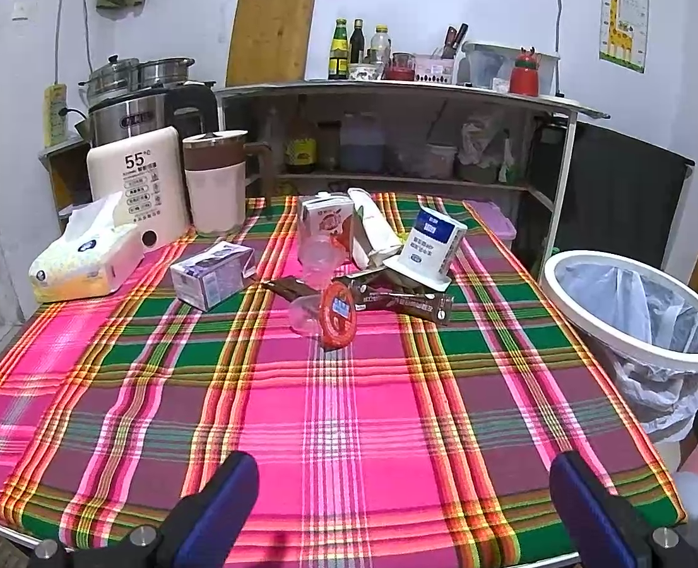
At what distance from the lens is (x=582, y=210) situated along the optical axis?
1.27 m

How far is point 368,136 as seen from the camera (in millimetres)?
1273

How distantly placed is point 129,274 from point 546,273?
0.48 m

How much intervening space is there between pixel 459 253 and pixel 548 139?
3.659ft

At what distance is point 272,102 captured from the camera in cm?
124.2

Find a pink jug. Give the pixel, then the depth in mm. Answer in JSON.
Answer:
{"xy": [216, 181], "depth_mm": 471}

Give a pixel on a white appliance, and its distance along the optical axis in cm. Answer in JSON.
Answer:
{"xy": [140, 184], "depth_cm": 44.1}

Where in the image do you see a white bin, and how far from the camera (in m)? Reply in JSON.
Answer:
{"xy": [634, 323], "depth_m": 0.431}

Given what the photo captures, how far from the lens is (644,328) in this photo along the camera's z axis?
420mm

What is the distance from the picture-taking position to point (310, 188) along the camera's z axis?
56.71 inches

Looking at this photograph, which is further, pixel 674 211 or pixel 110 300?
pixel 674 211

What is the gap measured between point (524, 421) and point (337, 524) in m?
0.13

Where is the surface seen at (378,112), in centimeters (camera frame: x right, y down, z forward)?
(8.8, -63.0, 132.6)

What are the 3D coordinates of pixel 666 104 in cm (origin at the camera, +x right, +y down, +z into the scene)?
(129.0, -85.6, 112.0)

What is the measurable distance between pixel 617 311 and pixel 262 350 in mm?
460

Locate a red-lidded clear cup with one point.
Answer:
(339, 316)

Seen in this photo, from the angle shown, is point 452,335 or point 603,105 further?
point 603,105

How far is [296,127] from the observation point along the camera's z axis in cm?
127.9

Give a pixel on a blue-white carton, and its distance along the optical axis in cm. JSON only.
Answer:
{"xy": [429, 244], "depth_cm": 33.5}

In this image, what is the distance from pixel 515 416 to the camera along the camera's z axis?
219 mm

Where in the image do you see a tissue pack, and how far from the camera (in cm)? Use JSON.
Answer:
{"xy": [86, 256], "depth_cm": 35.6}

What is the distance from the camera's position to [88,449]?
7.71 inches

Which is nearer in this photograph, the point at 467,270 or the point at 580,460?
the point at 580,460
